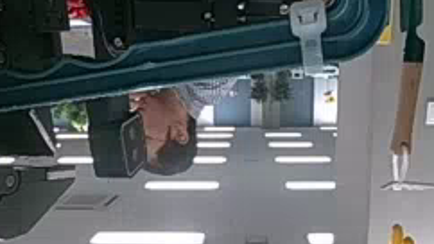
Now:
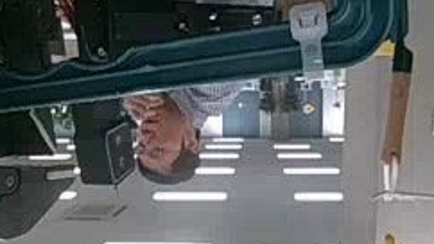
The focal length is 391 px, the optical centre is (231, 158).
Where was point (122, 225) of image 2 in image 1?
[115, 214]
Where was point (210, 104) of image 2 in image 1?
[208, 93]
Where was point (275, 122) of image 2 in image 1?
[266, 111]
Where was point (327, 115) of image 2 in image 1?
[318, 104]
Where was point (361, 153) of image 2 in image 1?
[354, 142]
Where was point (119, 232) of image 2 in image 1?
[111, 222]
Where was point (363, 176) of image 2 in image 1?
[355, 165]
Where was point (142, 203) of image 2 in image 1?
[134, 193]
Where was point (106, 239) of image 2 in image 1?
[99, 229]
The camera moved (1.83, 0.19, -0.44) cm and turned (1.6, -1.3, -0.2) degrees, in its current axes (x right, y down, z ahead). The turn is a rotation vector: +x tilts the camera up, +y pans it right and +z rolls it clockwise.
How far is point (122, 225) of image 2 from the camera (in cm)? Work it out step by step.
Same point in image 1: (115, 214)
Lens distortion: small
With the camera's turn undone = (115, 214) rotated by (-1.6, 1.3, 0.2) degrees = (124, 224)
Disparity in x = 124 - 122 = 2 px, too small to triangulate
Estimated depth ≈ 457.1 cm
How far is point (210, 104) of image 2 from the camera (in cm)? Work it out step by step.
Same point in image 1: (208, 93)
Lens distortion: small
With the camera's turn undone = (208, 93) rotated by (-1.6, 1.3, 0.2) degrees = (217, 104)
Disparity in x = 217 - 210 = 7 px, too small to triangulate
Estimated depth ≈ 113.0 cm
